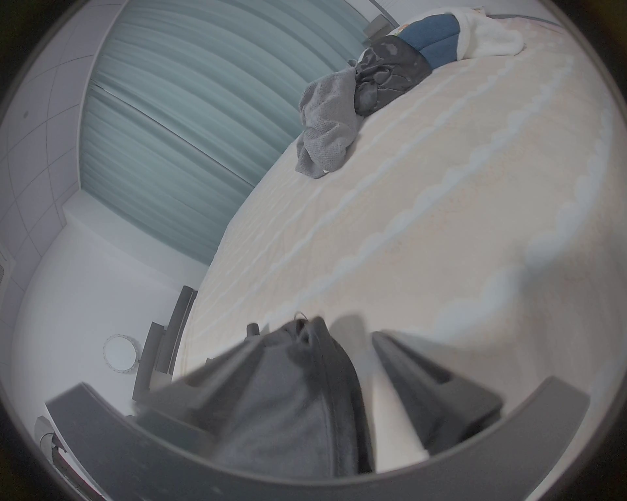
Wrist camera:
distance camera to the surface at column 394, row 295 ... 9.7 cm
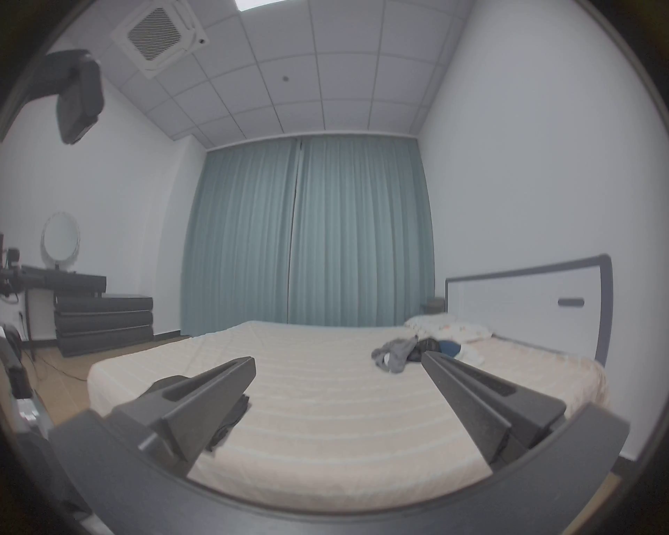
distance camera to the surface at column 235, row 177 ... 222.8 cm
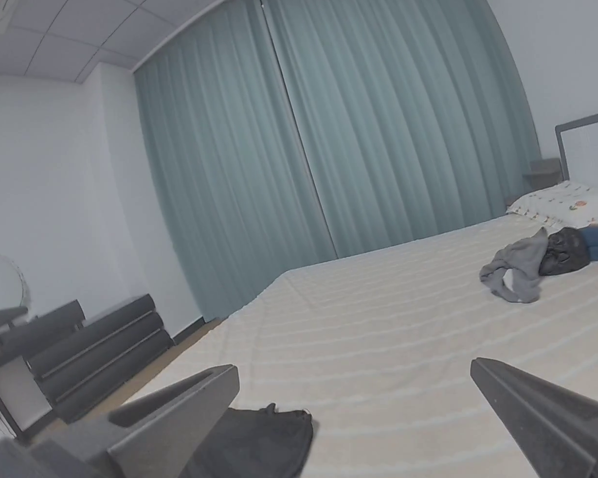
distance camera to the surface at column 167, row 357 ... 202.9 cm
